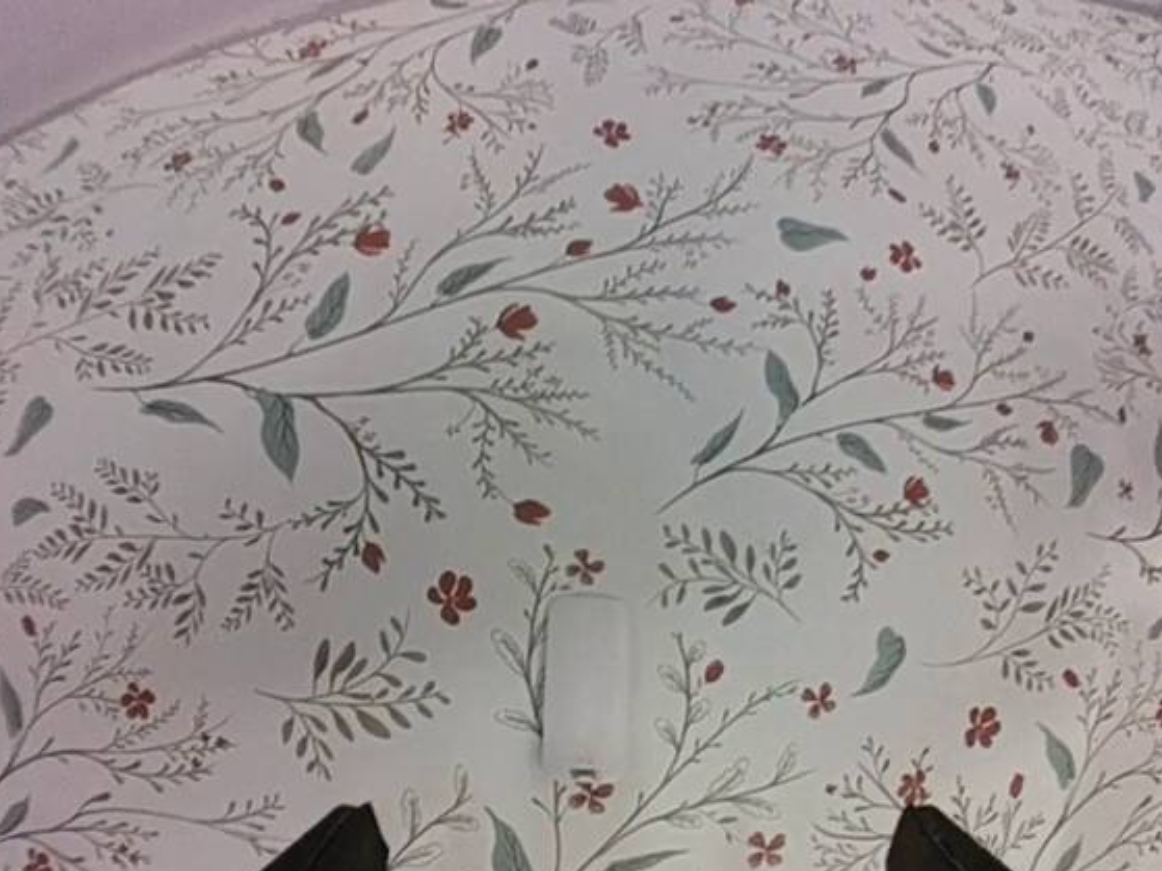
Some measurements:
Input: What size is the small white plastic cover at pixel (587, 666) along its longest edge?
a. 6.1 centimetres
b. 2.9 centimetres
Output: a
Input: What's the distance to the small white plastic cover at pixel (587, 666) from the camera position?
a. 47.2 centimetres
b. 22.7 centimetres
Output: b
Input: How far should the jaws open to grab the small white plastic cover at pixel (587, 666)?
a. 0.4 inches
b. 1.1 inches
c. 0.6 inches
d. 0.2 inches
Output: b
